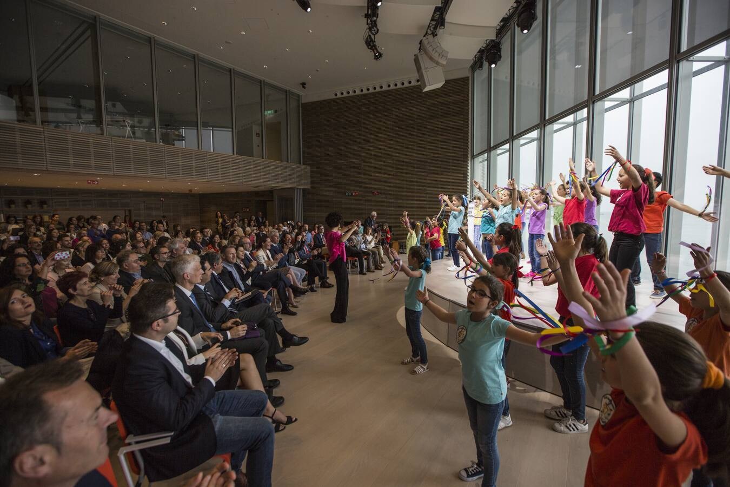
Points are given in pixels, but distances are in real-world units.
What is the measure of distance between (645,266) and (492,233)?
234cm

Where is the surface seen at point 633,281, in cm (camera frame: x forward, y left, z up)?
(455, -356, -50)

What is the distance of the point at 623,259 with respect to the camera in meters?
3.73

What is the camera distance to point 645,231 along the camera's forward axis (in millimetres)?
4137

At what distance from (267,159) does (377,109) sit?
205 inches

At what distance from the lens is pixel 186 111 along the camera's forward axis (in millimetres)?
11656

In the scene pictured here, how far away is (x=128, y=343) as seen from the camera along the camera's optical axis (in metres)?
1.77

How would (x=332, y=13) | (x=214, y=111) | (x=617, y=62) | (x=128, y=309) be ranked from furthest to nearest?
(x=214, y=111) > (x=332, y=13) > (x=617, y=62) > (x=128, y=309)

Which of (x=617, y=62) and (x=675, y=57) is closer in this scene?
(x=675, y=57)

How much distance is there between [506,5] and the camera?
7328 mm

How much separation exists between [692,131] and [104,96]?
488 inches

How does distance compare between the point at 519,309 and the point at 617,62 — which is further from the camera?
the point at 617,62

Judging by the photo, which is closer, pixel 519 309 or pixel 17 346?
pixel 17 346

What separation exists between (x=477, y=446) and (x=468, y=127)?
1296 cm

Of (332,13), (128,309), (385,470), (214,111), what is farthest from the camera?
(214,111)

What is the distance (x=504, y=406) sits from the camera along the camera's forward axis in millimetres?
2719

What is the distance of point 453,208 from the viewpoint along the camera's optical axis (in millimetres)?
7141

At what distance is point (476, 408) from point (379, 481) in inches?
30.4

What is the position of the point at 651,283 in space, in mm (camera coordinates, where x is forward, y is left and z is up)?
(4977, -4151, -575)

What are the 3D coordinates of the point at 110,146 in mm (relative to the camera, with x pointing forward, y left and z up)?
(9367, 6944, 2629)

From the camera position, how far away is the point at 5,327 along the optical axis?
7.56ft

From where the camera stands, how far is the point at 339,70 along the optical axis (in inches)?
522

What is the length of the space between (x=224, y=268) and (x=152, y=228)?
398 inches
